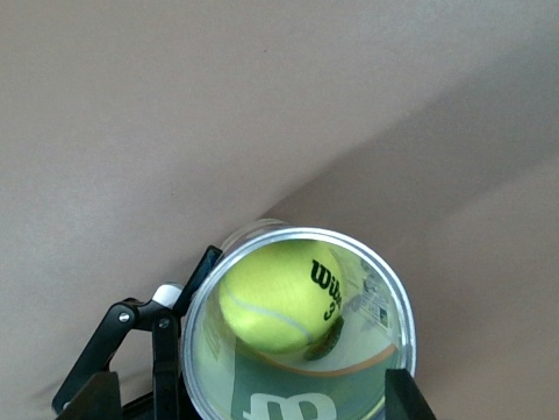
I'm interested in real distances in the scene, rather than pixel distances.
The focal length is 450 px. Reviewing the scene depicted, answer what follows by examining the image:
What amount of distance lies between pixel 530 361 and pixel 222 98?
1.052ft

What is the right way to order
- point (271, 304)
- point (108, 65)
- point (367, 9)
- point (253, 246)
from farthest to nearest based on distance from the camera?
1. point (108, 65)
2. point (367, 9)
3. point (271, 304)
4. point (253, 246)

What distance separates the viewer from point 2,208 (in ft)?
1.18

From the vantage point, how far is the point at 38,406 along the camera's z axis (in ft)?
1.33

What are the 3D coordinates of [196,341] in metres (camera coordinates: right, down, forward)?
(-0.033, 0.052, 0.177)

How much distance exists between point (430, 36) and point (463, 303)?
0.663 feet

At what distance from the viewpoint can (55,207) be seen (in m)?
0.36

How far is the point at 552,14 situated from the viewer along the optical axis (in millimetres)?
297

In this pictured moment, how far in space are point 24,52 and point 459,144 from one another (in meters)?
0.32

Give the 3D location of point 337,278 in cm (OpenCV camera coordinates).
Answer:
(2.7, 3.2, 21.0)

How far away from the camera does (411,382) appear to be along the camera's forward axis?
135mm

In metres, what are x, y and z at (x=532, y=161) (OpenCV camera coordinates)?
(0.183, -0.035, 0.321)

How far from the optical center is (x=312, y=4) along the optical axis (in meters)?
0.31

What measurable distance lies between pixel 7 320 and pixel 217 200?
216 mm

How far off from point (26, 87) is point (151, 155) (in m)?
0.10

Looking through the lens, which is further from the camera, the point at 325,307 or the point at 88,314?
the point at 88,314

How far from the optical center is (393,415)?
135 mm

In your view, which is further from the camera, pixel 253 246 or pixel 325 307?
pixel 325 307

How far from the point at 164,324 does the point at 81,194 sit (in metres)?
0.20

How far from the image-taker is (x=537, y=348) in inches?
14.03

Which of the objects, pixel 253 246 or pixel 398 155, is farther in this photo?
pixel 398 155

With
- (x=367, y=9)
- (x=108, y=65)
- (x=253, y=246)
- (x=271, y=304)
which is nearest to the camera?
(x=253, y=246)

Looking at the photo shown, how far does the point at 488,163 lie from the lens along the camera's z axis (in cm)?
32.4
